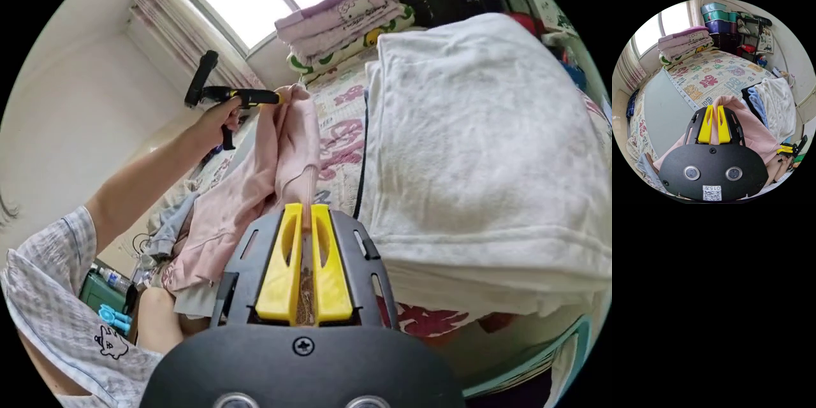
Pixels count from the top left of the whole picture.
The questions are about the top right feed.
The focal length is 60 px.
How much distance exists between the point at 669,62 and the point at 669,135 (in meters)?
1.060

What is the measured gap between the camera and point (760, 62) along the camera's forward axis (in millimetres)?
1099

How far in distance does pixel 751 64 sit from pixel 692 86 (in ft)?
2.931

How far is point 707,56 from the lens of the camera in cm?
83.5

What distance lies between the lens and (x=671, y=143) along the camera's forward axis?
299 millimetres

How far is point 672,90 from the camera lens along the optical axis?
52.3 centimetres

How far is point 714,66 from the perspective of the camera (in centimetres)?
66.4

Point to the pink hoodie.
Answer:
(748, 127)

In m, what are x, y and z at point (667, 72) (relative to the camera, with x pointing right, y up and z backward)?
(-0.767, 0.514, -0.714)

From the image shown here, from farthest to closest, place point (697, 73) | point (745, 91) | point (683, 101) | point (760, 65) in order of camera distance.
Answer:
point (760, 65) > point (697, 73) > point (683, 101) > point (745, 91)

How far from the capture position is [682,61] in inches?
31.60

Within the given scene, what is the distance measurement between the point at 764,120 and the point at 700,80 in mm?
639

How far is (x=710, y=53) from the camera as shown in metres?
0.885

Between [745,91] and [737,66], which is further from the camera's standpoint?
[737,66]

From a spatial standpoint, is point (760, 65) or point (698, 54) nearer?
point (698, 54)

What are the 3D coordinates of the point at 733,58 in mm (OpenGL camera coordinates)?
(310, 763, -788)

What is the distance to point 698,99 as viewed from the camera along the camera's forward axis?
0.474 metres

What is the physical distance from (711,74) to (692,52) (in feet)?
2.392

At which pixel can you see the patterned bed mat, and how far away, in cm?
(714, 72), 61.7 cm
